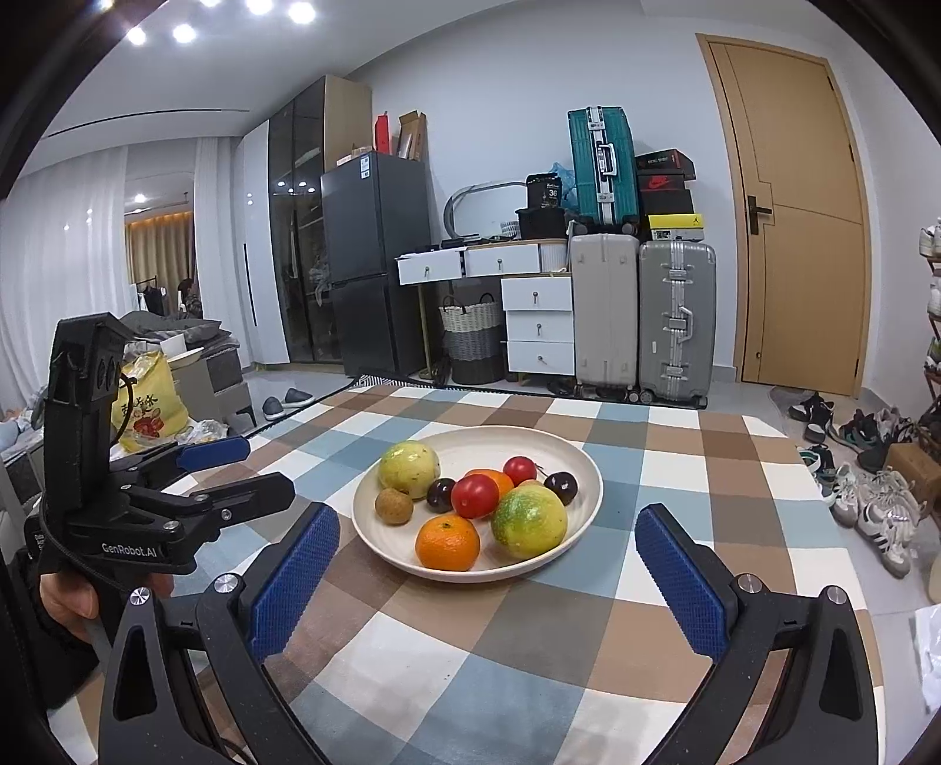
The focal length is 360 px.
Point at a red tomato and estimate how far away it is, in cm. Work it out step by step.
Pixel: (475, 495)
Opposite edges: (451, 496), (499, 496)
Size in the image = 499 − 451 = 48 px
Actual size ≈ 3.4 cm
Depth = focal length × actual size ÷ size in the image = 360 × 3.4 ÷ 48 = 25.5 cm
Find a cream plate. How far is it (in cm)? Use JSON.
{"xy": [462, 450], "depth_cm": 39.3}
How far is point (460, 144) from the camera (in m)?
2.064
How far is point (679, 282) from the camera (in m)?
1.409
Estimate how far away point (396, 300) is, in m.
2.225
